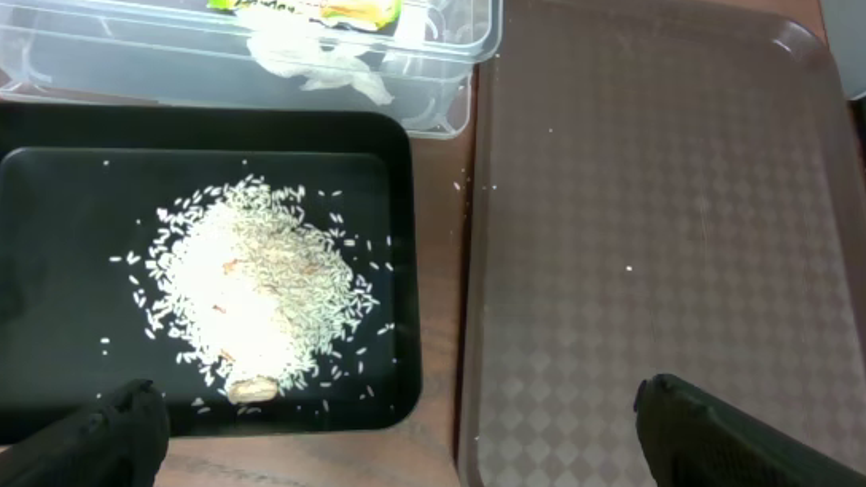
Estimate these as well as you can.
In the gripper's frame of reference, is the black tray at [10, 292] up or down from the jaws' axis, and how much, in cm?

down 9.8 cm

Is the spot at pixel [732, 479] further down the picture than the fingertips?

yes

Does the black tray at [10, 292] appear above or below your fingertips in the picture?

above

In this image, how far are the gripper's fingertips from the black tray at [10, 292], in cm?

30.8 cm

